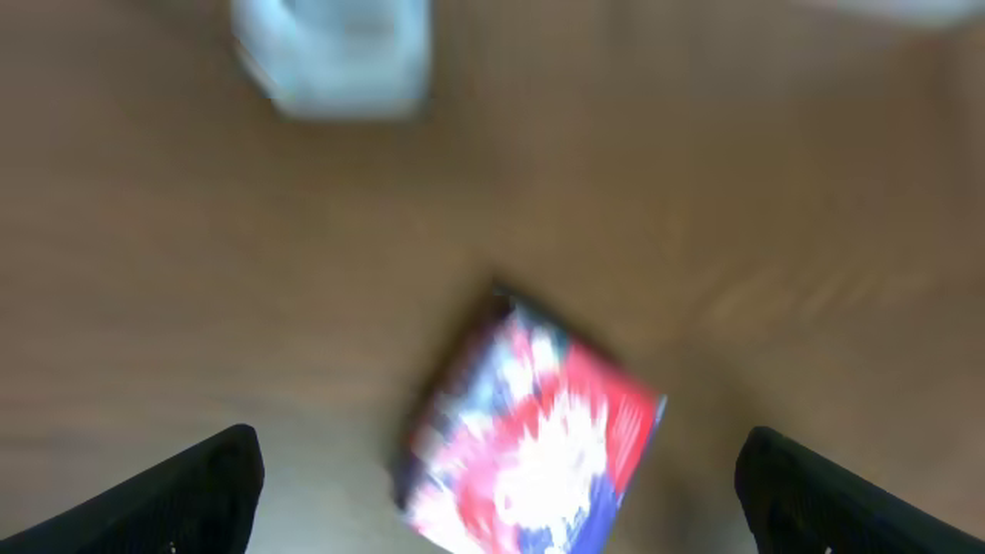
Q1. A scanner reads this picture one horizontal line at a time, beginning with the bottom line. Which of the packet @ <531, 448> or the scanner does it reach first? Format: JSON
A1. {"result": "the packet"}

Q2. To shift the view from the packet @ <531, 448> toward the scanner, should the camera pan left or right? Format: JSON
A2. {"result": "left"}

Q3. Pulling the scanner to centre it in the picture: is the trailing edge its right or left side? Format: JSON
A3. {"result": "left"}

